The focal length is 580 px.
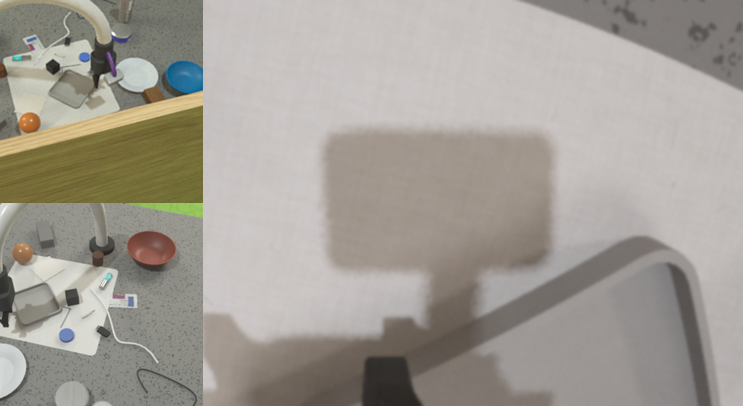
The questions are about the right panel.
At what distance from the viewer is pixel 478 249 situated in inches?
6.17

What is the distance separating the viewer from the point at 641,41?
0.157 m

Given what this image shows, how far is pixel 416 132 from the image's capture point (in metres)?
0.145

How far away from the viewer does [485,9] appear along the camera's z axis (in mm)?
143

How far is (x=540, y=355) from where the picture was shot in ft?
0.546

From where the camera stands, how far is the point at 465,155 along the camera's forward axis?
150 mm
